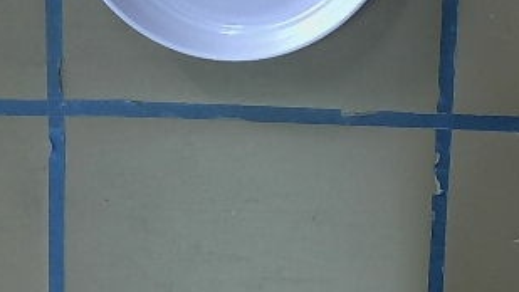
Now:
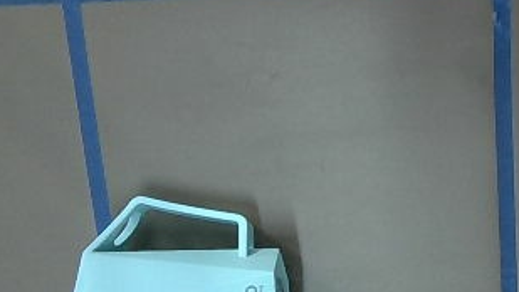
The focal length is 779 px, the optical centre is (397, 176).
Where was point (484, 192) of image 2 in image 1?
out of view
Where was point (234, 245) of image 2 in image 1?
out of view
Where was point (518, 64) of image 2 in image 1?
[70, 191]
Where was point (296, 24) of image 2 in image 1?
out of view
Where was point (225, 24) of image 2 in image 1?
out of view
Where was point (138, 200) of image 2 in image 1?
out of view
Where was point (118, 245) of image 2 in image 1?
out of view
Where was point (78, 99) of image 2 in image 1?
out of view
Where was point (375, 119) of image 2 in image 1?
out of view
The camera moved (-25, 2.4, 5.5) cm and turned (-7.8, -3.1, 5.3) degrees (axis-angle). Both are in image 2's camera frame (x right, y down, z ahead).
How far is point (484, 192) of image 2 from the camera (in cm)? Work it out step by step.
In image 1: out of view, so can't triangulate
Depth ≈ 46.3 cm
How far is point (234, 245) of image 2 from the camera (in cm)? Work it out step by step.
In image 1: out of view, so can't triangulate
Depth ≈ 47.2 cm
